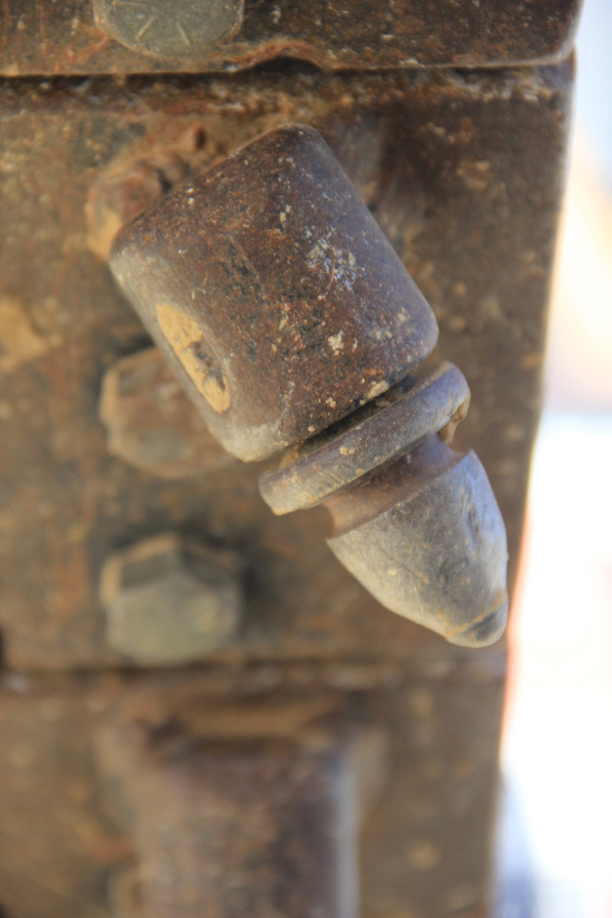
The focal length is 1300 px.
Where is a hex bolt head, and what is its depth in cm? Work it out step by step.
Location: (170, 600)
Endpoints: (104, 606), (240, 593)
Size in pixels = sqrt((240 - 104)^2 + (606 - 593)^2) = 137 px
True size ≈ 2.3 cm
Distance = focal length * true size / size in pixels = 1300 * 2.3 / 137 = 21.8 cm
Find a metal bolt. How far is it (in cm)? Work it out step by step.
Location: (312, 367)
Endpoints: (202, 176), (492, 639)
Size in pixels = sqrt((492 - 202)^2 + (639 - 176)^2) = 546 px
True size ≈ 6.7 cm
Distance = focal length * true size / size in pixels = 1300 * 6.7 / 546 = 16.0 cm
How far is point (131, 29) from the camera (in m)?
0.161
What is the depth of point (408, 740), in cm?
24.9
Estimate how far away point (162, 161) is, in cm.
18.2
